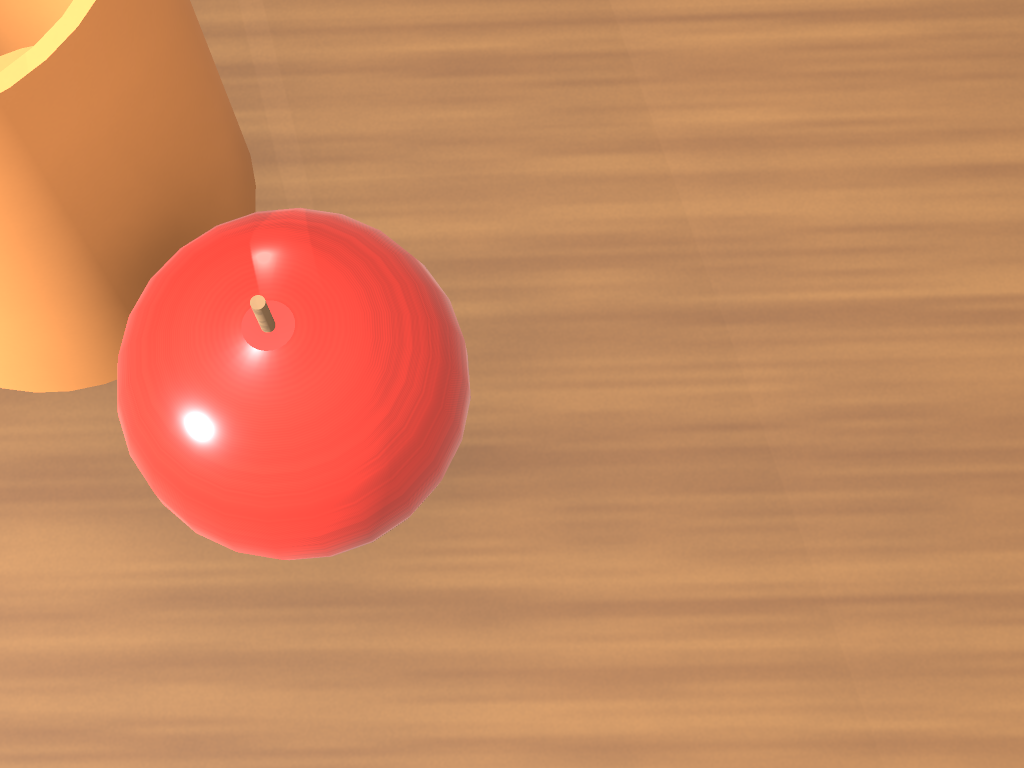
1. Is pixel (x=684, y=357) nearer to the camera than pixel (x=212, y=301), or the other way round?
pixel (x=212, y=301)
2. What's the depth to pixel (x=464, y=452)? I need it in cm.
approx. 39 centimetres
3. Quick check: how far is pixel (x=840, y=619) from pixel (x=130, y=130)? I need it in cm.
approx. 15 centimetres
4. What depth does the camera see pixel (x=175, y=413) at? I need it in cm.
approx. 34 centimetres
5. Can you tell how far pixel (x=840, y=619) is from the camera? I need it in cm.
approx. 38 centimetres
